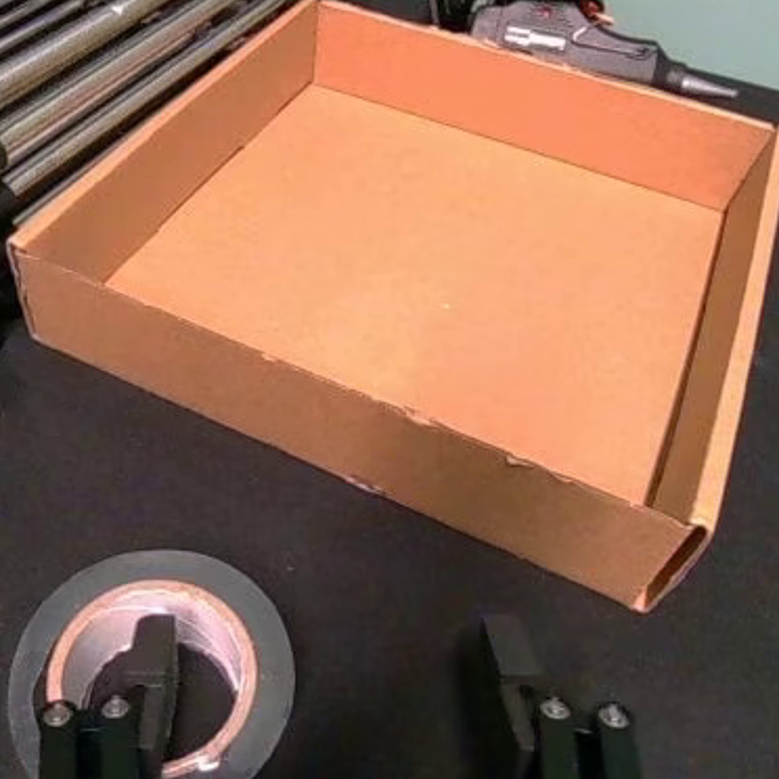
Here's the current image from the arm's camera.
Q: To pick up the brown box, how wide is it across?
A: Something like 0.202 meters.
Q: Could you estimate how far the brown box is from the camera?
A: Its depth is about 0.293 meters.
